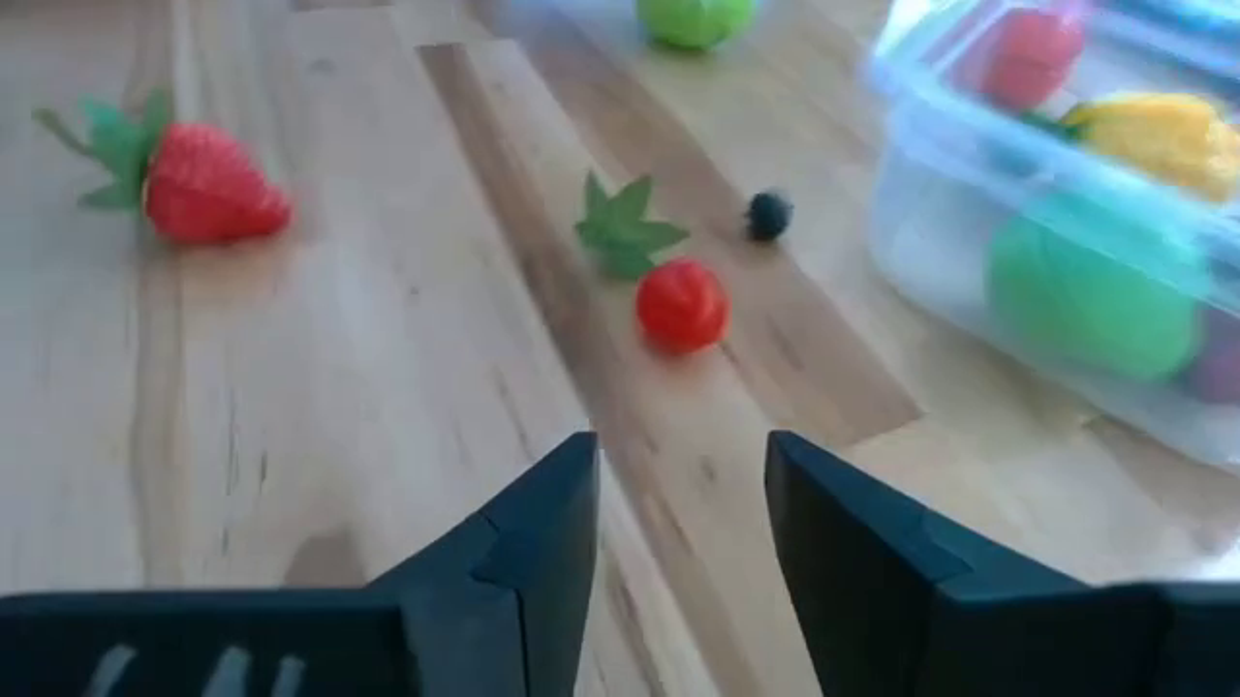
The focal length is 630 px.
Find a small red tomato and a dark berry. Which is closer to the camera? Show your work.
Small red tomato: pixel (682, 299), depth ~ 16.7 cm
Dark berry: pixel (768, 206), depth ~ 20.5 cm
Comparison: 16.7 < 20.5
Closer: small red tomato
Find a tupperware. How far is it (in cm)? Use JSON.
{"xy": [1066, 250], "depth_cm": 15.6}
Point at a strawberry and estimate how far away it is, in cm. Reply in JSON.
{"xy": [186, 175], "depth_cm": 16.2}
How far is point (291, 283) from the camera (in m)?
0.174
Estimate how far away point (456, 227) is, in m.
0.196
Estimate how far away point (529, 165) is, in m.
0.221
